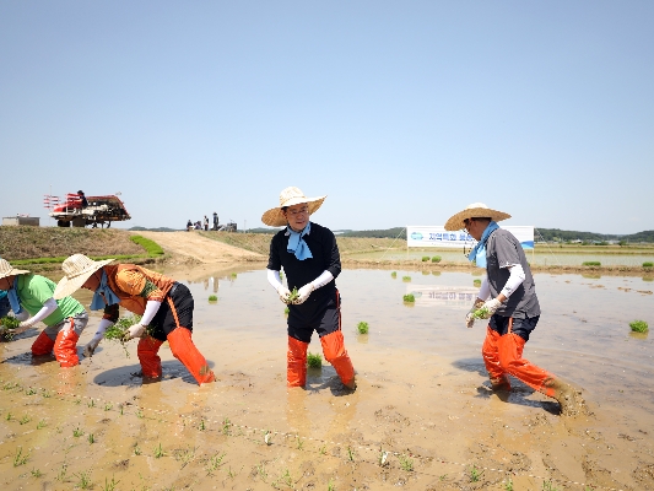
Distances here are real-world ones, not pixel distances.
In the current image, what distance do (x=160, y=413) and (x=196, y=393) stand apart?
2.15ft

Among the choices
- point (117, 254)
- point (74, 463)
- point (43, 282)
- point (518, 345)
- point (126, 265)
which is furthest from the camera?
point (117, 254)

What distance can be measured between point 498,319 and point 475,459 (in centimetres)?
165

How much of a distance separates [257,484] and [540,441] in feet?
7.66

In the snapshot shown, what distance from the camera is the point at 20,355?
21.2ft

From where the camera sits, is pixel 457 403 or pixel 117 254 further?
pixel 117 254

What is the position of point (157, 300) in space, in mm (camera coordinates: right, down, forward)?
(-1832, 594, 4743)

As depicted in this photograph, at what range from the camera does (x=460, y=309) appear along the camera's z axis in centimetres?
1029

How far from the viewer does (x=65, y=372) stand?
5.55m

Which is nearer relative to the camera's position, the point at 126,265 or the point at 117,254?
the point at 126,265

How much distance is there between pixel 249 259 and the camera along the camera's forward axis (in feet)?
95.5

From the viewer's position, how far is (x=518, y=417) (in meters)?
4.03

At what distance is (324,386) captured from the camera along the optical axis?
502cm

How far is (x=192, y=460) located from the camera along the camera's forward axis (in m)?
3.21

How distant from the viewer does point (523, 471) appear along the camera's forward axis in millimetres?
3033

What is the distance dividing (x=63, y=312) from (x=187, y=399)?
286 centimetres

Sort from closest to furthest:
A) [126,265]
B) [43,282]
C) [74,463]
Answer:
[74,463] → [126,265] → [43,282]

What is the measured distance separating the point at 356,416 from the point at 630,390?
3.23 m

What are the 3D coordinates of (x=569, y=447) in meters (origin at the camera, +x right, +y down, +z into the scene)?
(1.97, 1.64, 3.42)

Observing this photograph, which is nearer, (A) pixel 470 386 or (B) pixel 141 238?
(A) pixel 470 386

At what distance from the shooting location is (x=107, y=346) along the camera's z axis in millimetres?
7001

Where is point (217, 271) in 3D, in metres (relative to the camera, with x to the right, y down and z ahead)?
(-5.25, 1.28, 20.99)

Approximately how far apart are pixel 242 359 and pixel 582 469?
14.3 feet
